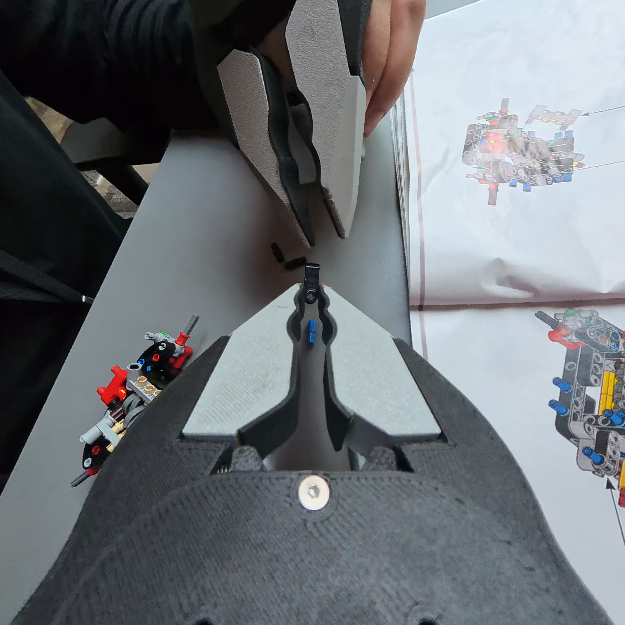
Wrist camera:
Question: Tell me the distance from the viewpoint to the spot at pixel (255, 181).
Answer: 23.1 cm

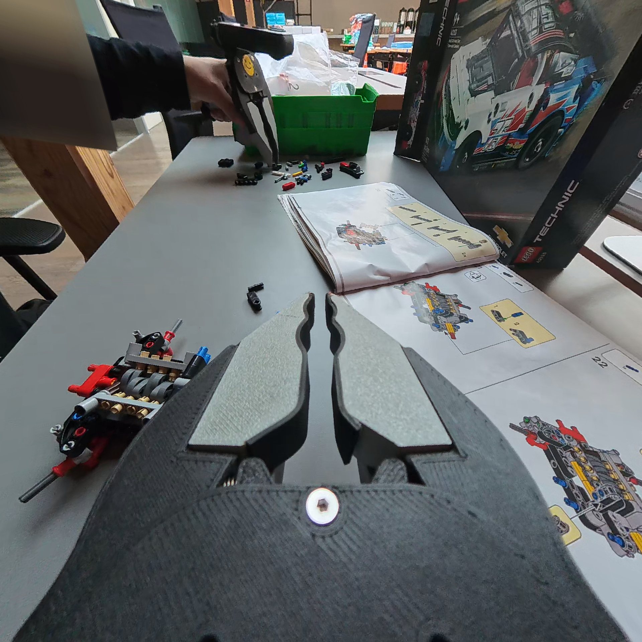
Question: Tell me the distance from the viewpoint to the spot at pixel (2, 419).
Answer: 18.3 cm

